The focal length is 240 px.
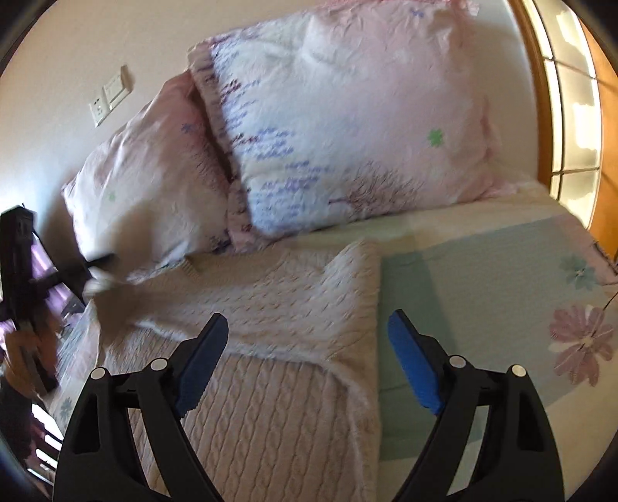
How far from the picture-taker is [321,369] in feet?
0.653

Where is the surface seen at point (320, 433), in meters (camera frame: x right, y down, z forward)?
(0.010, 0.148, 0.155)

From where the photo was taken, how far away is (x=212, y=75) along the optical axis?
288 mm

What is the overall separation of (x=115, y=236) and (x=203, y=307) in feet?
0.879

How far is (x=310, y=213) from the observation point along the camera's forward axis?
13.76 inches

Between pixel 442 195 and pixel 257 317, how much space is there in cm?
30.3

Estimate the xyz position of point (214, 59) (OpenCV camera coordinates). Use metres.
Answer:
(-0.154, -0.321, 0.272)

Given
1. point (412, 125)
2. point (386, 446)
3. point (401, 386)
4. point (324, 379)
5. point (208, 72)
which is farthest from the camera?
point (208, 72)

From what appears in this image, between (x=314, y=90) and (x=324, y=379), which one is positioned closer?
(x=324, y=379)

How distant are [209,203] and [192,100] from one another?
0.189 m

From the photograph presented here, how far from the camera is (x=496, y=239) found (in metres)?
0.231

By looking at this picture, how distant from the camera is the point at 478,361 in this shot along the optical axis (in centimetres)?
15.0

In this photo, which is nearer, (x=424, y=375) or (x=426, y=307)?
(x=424, y=375)

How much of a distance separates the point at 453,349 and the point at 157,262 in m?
0.504

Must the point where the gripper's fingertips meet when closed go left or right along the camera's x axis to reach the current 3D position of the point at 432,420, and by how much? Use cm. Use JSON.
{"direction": "right", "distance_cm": 9.6}

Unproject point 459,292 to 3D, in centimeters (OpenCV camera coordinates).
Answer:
(15.8, 4.0, 20.8)

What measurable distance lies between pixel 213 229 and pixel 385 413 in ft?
1.216

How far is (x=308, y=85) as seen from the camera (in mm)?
246

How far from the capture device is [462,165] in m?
0.272

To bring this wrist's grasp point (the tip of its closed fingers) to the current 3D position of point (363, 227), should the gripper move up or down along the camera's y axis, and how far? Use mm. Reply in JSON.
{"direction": "up", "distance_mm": 74}

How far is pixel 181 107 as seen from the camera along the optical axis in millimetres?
297

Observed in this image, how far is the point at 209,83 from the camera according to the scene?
0.294m

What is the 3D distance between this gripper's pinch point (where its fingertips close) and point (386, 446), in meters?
0.128

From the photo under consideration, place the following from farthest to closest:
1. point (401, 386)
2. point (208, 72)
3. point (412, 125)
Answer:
1. point (208, 72)
2. point (412, 125)
3. point (401, 386)

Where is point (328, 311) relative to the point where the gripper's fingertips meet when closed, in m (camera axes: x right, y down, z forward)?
(0.021, 0.024, 0.117)

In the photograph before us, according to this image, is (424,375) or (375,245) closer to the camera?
(424,375)

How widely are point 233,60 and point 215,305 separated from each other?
1.214 ft
